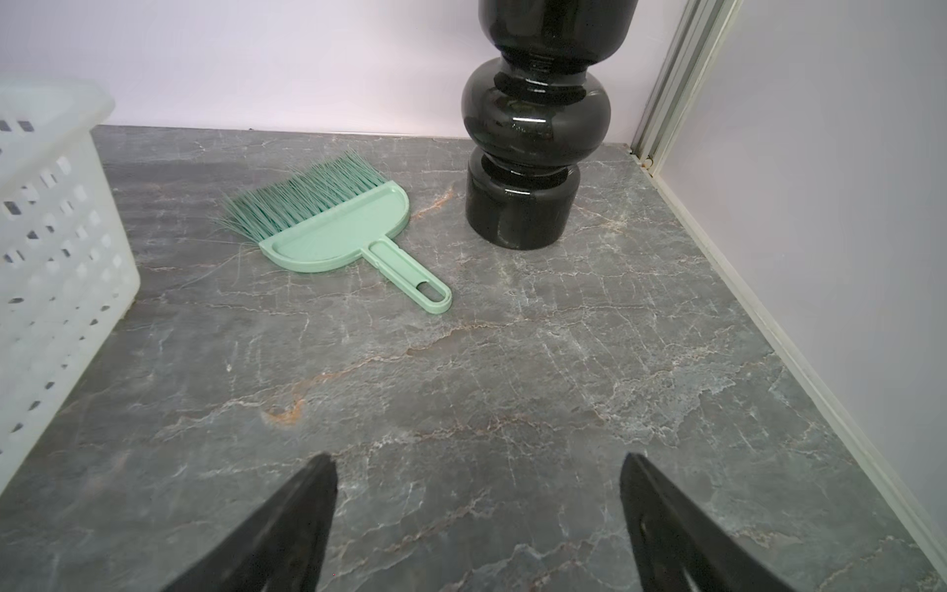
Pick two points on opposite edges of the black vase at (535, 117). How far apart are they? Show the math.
Physical size ~ 9.9 cm
Edges: (461, 104), (607, 130)
Apparent size = sqrt((607 - 461)**2 + (130 - 104)**2) = 148 px
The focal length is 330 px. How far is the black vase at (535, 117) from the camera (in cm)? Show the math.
Depth = focal length * physical size / apparent size = 330 * 9.9 / 148 = 22.1 cm
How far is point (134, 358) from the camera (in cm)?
18.6
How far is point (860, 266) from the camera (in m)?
0.22
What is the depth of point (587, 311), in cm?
23.4
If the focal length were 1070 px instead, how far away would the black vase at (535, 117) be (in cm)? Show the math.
Depth = focal length * physical size / apparent size = 1070 * 9.9 / 148 = 71.6 cm
